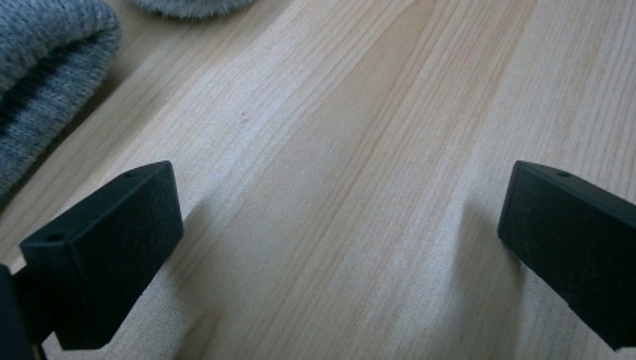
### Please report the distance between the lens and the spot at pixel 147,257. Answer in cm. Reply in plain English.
The spot at pixel 147,257 sits 6.7 cm from the camera.

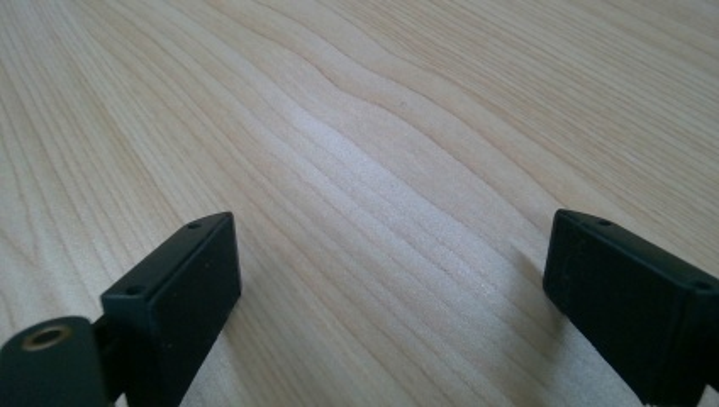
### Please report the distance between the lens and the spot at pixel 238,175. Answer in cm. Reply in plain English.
The spot at pixel 238,175 sits 11.8 cm from the camera.

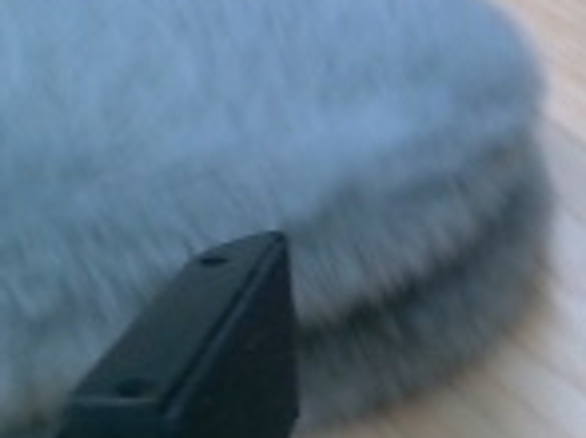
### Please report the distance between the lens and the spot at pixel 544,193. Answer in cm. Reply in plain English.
The spot at pixel 544,193 sits 17.8 cm from the camera.

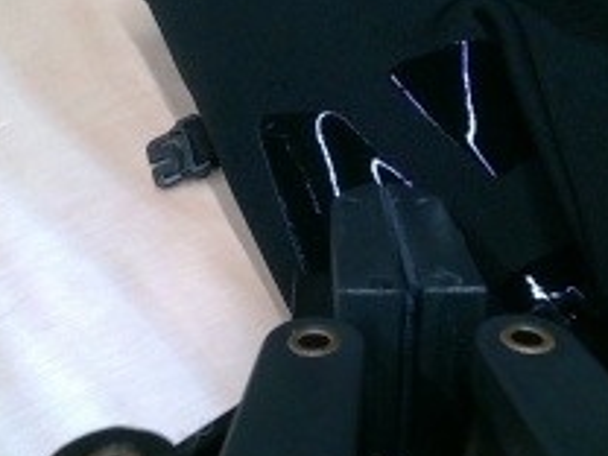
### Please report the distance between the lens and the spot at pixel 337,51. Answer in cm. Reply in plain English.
The spot at pixel 337,51 sits 11.8 cm from the camera.

